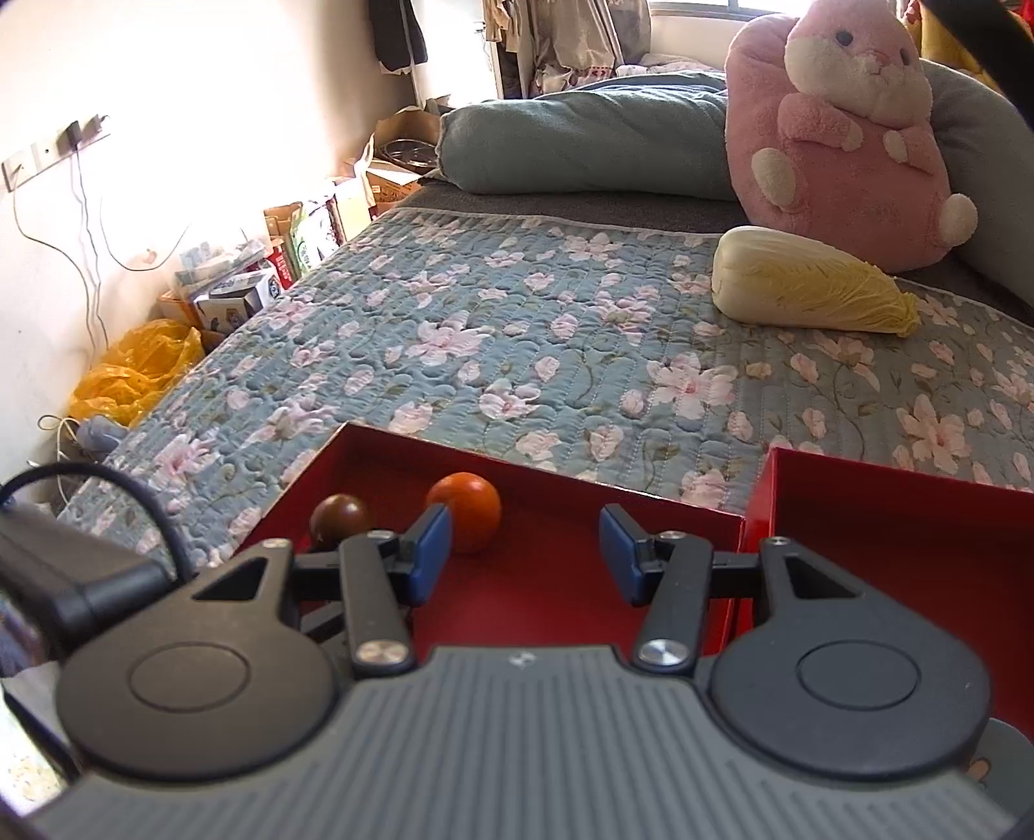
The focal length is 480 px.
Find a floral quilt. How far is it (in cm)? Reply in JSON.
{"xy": [540, 342], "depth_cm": 38.7}
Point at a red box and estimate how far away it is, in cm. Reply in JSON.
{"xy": [540, 585], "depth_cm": 22.5}
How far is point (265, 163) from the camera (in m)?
1.35
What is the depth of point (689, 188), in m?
0.58
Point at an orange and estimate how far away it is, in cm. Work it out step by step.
Location: (472, 500)
Opposite edges: (448, 475), (488, 541)
Span in pixels = sqrt((488 - 448)**2 + (541 - 475)**2) = 77 px
Physical span ~ 3.9 cm
Distance = focal length * physical span / span in pixels = 480 * 3.9 / 77 = 24.3 cm
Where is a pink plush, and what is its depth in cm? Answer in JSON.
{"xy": [834, 156], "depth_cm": 38.3}
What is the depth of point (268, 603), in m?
0.06
